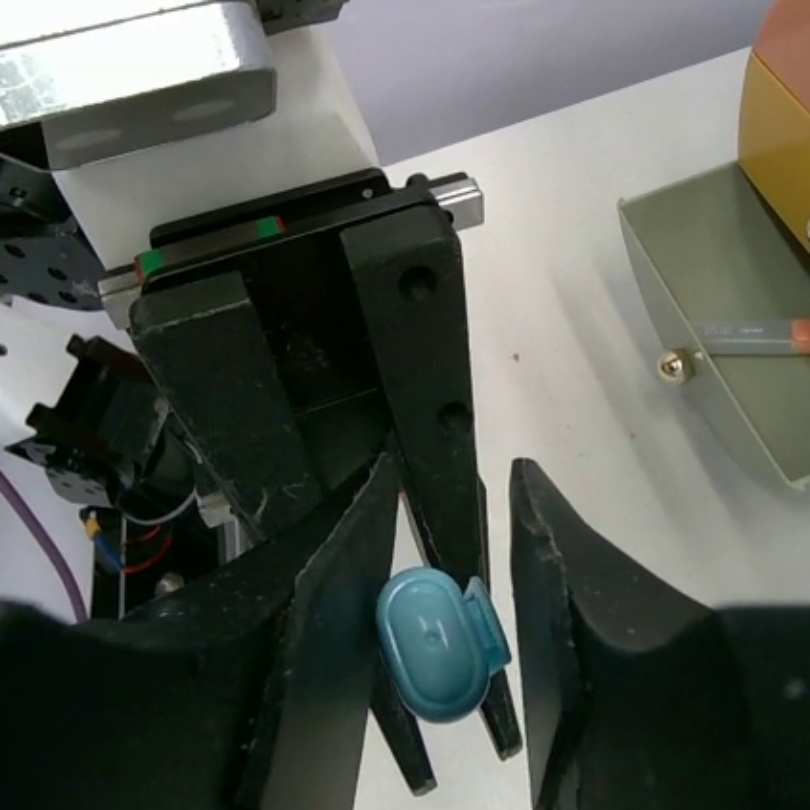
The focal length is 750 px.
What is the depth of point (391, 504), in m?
0.133
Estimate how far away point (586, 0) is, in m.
0.669
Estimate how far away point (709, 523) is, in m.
0.456
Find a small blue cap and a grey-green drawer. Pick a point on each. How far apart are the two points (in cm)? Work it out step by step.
Small blue cap: at (443, 638), depth: about 11.1 cm
Grey-green drawer: at (711, 255), depth: about 50.4 cm
Offset in the image plane: about 20.3 cm
Depth offset = 50.4 - 11.1 = 39.3 cm
Straight-line distance = sqrt(offset in the image plane^2 + depth offset^2) = sqrt(20.3^2 + 39.3^2) = 44.2 cm
